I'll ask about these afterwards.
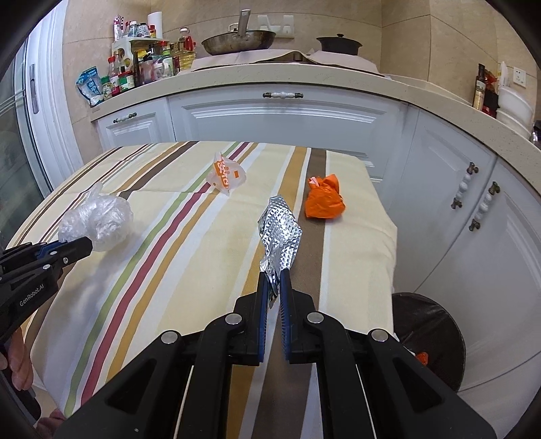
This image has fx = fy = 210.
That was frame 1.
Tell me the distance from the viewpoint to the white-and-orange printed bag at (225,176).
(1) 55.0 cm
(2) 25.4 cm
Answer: (2)
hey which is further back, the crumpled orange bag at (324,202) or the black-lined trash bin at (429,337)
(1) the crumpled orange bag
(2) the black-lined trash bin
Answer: (2)
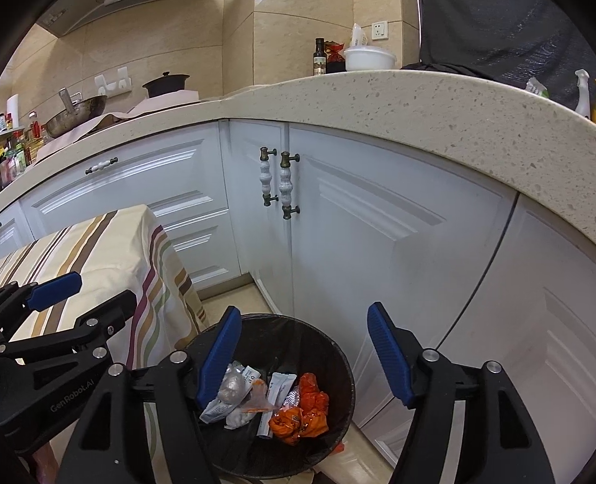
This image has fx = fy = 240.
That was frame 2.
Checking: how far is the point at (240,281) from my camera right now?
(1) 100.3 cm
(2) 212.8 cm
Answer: (1)
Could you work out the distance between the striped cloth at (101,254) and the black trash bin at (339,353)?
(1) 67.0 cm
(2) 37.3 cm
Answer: (2)
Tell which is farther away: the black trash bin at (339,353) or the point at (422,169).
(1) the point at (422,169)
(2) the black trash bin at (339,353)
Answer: (2)
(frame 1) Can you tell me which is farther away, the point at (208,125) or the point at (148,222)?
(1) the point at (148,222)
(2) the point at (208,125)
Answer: (2)
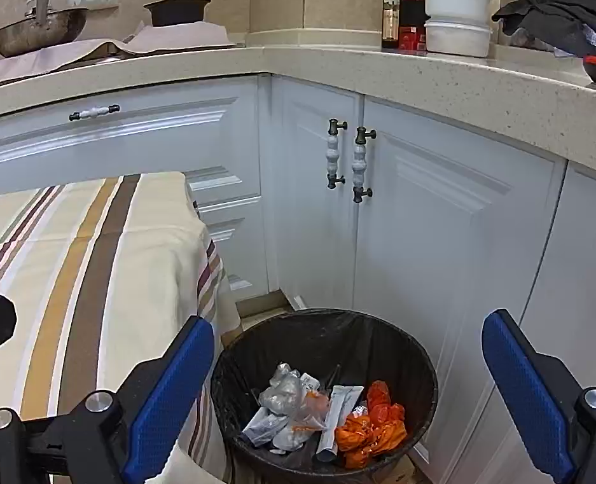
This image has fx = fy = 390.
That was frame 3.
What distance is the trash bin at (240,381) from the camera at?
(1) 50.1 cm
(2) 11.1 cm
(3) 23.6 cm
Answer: (1)
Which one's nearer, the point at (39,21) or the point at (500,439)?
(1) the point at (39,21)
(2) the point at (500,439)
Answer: (2)
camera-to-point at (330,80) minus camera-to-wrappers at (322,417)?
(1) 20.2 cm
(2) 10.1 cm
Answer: (2)
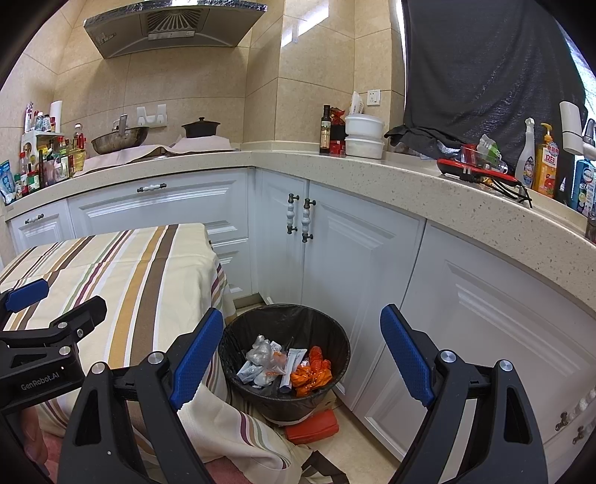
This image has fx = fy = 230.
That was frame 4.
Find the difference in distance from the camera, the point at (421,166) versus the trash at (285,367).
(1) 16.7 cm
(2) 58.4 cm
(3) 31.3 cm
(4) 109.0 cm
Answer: (3)
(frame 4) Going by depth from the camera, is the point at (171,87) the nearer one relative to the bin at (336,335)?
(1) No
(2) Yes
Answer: (1)
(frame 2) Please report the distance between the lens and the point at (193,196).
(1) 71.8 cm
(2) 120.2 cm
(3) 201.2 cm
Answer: (1)
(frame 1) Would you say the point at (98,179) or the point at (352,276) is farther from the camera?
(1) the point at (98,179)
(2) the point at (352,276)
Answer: (1)
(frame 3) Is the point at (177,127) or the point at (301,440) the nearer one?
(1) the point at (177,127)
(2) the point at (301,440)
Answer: (2)
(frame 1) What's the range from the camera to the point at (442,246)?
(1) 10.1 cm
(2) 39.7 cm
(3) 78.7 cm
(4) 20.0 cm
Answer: (2)
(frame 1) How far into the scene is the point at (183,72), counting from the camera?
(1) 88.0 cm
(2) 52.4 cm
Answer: (2)
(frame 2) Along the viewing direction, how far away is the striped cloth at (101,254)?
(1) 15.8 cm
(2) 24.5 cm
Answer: (2)
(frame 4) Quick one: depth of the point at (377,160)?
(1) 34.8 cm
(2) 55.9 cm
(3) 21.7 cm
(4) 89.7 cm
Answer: (4)
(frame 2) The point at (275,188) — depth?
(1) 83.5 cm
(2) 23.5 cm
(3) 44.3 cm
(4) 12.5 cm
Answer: (3)
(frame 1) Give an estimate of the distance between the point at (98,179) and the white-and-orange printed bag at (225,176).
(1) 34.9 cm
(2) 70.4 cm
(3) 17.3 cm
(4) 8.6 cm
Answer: (1)
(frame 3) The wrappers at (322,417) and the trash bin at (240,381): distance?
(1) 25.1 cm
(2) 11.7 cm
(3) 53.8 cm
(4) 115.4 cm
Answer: (2)
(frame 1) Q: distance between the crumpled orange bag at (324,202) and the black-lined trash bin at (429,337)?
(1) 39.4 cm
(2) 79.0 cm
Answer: (1)
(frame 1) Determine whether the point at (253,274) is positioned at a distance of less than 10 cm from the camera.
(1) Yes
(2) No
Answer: (2)
